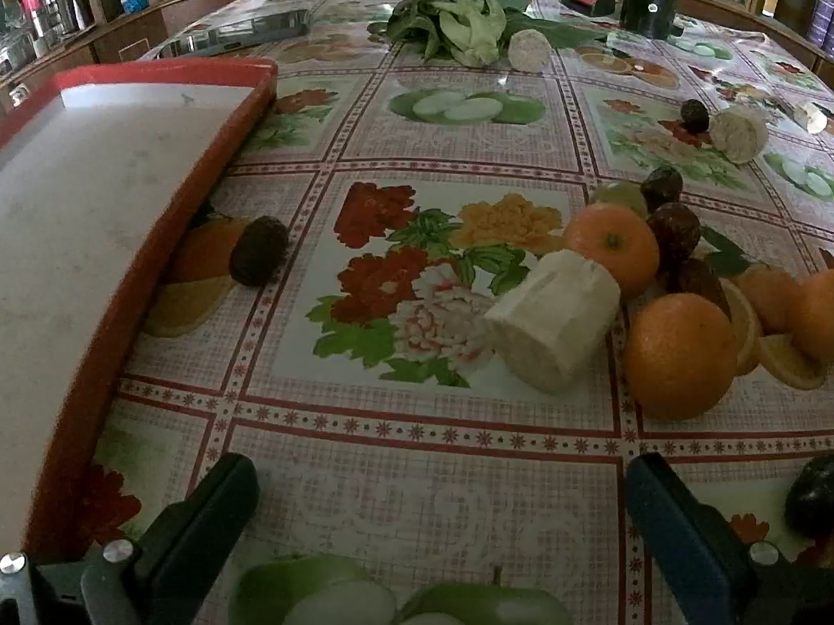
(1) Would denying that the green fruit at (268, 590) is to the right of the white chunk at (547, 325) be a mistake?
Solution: no
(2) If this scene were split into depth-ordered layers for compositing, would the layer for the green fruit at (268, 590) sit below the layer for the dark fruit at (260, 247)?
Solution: no
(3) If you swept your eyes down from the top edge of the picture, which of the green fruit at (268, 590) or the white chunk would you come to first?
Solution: the white chunk
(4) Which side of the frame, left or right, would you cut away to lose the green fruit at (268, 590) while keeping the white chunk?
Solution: left
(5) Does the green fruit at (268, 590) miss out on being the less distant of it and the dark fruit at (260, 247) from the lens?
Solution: no
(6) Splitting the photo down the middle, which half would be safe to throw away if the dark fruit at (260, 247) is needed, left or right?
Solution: right
